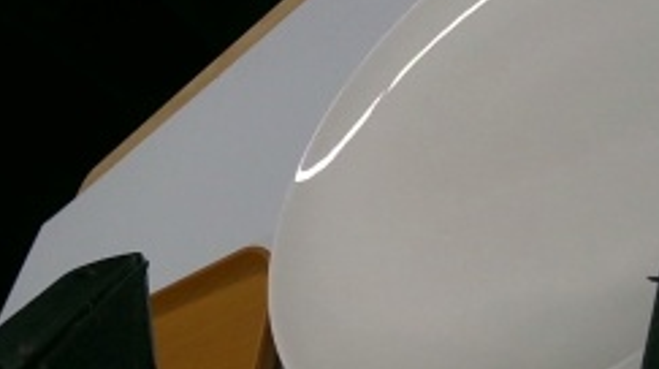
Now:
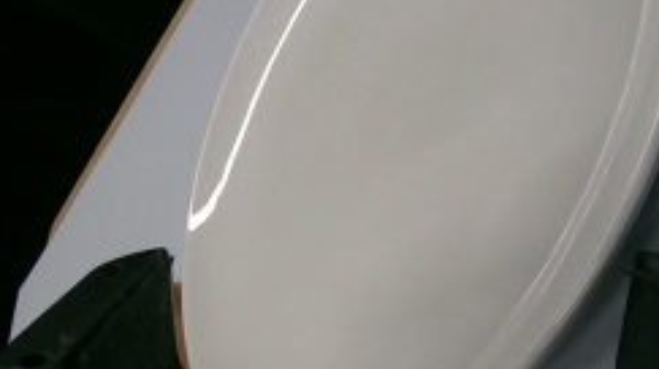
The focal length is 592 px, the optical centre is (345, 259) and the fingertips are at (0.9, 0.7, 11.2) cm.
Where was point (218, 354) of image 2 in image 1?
[301, 298]
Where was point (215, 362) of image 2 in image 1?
[297, 305]
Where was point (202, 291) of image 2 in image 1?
[296, 240]
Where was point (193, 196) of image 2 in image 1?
[306, 154]
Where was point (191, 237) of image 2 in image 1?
[295, 189]
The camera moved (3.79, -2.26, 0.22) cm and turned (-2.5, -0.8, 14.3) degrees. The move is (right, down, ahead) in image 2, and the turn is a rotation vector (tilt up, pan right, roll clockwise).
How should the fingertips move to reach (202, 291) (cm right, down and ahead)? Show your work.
Same point in image 1: (296, 240)
Lens distortion: small
With the camera's turn undone = (296, 240) rotated by (2.5, 0.8, -14.3) degrees = (298, 226)
Shift in x = 298 - 202 = 96 px
Pixels from centre = 298 - 345 = -47 px
Depth = (focal length * move right - pixels from centre * move ahead) / shift = (592 * 3.79 - (-47) * 0.22) / 96 = (2243.68 - (-10.34)) / 96 = 2254.02 / 96 = 23.5 cm
Right of the camera = (x - centre x) * depth / focal length = (202 - 345) * 23.5 / 592 = -5.7 cm
Down from the camera = (y - centre y) * depth / focal length = (291 - 259) * 23.5 / 592 = 1.3 cm
Offset = (right, down, depth) - fingertips = (-5.7, 1.3, 23.5) - (0.9, 0.7, 11.2) = (-6.6, 0.6, 12.3) cm
Between the fingers? no
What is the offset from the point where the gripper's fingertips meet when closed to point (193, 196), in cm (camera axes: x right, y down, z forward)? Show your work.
Same point in image 1: (306, 154)
Lens distortion: small
With the camera's turn undone = (306, 154) rotated by (2.5, 0.8, -14.3) degrees = (286, 140)
Shift in x = 286 - 193 = 93 px
Pixels from centre = 286 - 345 = -59 px
Depth = (focal length * move right - pixels from centre * move ahead) / shift = (592 * 3.79 - (-59) * 0.22) / 93 = (2243.68 - (-12.98)) / 93 = 2256.66 / 93 = 24.3 cm
Right of the camera = (x - centre x) * depth / focal length = (193 - 345) * 24.3 / 592 = -6.2 cm
Down from the camera = (y - centre y) * depth / focal length = (196 - 259) * 24.3 / 592 = -2.6 cm
Offset = (right, down, depth) - fingertips = (-6.2, -2.6, 24.3) - (0.9, 0.7, 11.2) = (-7.1, -3.3, 13.1) cm
Between the fingers? no
